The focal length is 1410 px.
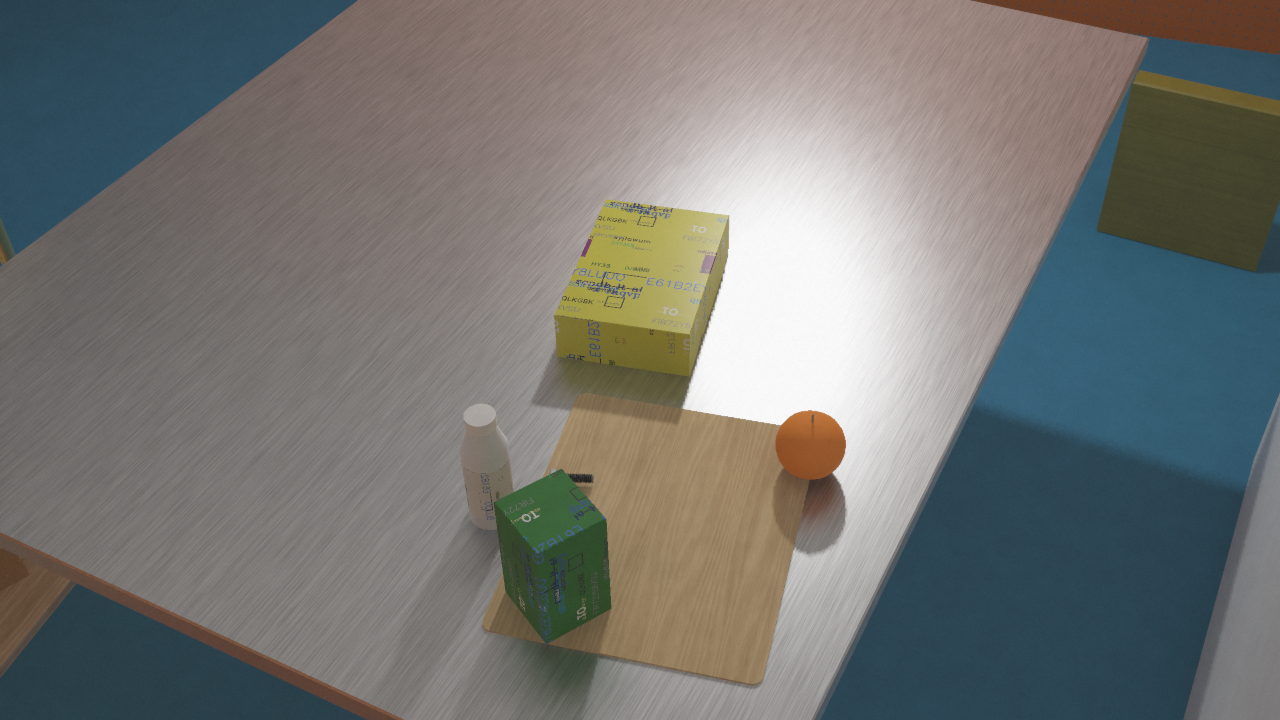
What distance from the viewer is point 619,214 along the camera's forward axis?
5.399 ft

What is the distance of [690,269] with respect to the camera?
5.142 ft

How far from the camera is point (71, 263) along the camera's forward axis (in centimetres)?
169.8

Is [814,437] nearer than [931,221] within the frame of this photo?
Yes

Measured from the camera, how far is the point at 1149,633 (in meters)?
2.154

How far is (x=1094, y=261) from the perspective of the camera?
111.26 inches

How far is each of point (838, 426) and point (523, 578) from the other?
354mm

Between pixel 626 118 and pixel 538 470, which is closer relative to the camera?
pixel 538 470

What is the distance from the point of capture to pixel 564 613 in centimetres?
125.5

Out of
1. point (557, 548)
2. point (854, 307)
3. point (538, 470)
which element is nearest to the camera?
point (557, 548)

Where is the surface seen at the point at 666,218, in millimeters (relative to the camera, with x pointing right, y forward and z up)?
(31, 1638, 164)

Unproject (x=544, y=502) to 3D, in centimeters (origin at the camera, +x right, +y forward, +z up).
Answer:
(-8.3, 122.6, -12.4)

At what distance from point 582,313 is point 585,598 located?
0.366m

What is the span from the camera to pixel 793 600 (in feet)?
4.268

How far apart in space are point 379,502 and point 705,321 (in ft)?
1.374

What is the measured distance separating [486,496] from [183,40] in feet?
8.554

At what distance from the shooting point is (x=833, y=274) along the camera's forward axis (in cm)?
165.2
